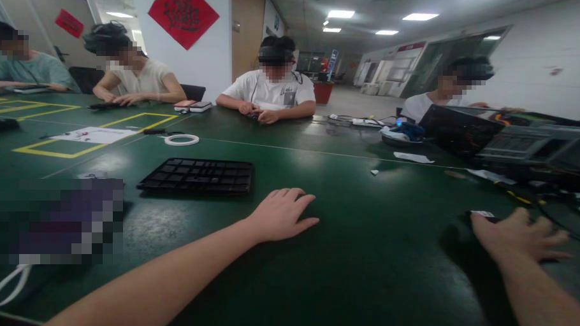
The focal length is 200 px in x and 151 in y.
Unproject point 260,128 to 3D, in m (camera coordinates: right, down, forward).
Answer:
(-0.148, -0.222, 0.948)

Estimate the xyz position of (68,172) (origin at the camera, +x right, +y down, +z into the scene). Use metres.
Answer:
(-0.477, 0.029, 0.370)

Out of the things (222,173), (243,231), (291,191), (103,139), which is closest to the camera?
(243,231)

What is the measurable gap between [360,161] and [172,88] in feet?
4.186

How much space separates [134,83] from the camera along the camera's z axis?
1187mm

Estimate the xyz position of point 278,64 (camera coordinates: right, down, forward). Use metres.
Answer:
(-0.070, -0.736, 1.086)

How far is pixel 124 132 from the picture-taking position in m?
0.673

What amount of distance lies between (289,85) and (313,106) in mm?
256

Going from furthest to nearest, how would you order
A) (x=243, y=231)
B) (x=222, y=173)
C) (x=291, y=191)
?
(x=222, y=173)
(x=291, y=191)
(x=243, y=231)

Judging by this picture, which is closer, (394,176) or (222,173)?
(222,173)

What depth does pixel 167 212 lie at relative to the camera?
343mm

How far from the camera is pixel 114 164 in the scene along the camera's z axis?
446 millimetres

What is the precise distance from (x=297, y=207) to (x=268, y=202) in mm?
51

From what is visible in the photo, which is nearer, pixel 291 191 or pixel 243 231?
pixel 243 231

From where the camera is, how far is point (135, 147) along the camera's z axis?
56.0 centimetres

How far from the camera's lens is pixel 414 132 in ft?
2.645

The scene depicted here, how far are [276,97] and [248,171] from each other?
93.0 cm

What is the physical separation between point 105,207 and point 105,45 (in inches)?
50.47

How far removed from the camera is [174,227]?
12.47 inches

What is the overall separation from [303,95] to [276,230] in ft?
3.729

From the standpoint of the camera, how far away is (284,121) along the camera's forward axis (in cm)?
111.7

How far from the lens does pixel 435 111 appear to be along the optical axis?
0.998 meters
